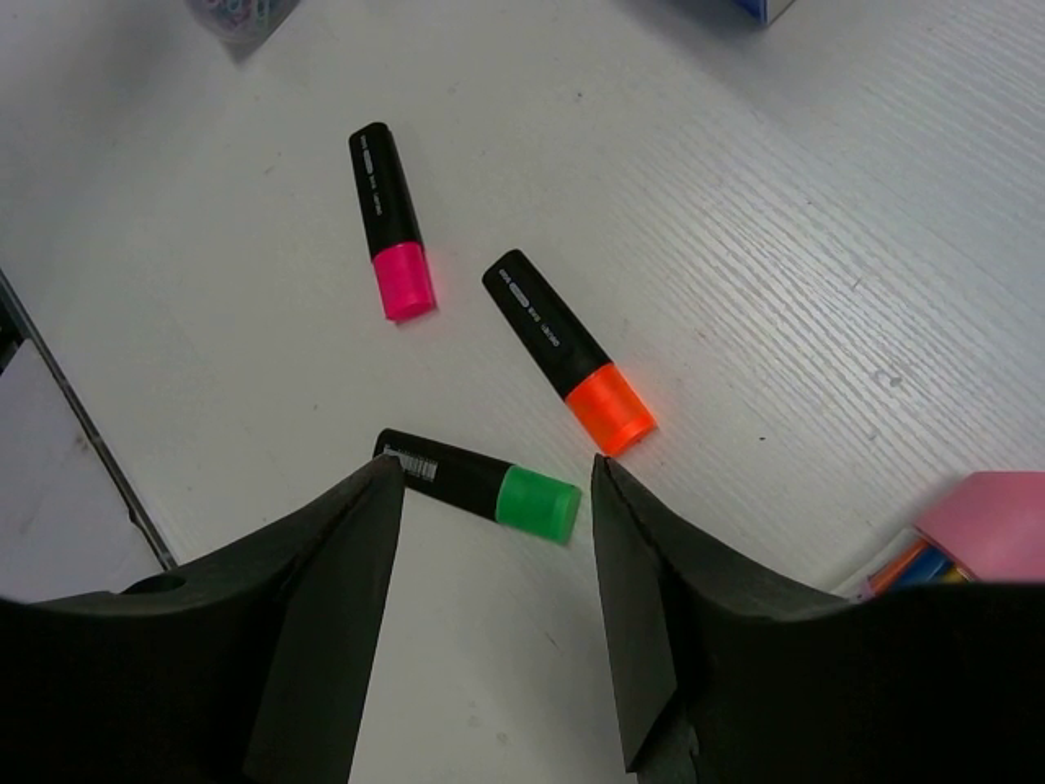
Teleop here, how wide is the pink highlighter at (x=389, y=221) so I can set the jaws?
Roughly 26 mm

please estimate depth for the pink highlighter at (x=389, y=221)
Roughly 316 mm

